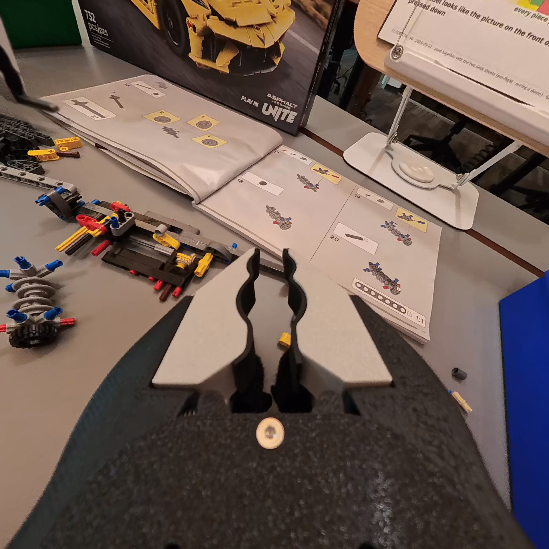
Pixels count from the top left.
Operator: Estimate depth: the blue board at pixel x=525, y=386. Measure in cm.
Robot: 19.3 cm.
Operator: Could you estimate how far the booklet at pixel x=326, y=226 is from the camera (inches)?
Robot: 10.8 in.
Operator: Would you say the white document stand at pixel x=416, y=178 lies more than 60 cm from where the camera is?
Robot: Nope.
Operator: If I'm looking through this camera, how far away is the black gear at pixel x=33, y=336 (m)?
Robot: 0.140 m.
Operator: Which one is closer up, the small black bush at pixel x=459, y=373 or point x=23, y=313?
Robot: Point x=23, y=313.
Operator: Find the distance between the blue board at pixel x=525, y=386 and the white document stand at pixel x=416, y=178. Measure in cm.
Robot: 31.0 cm.
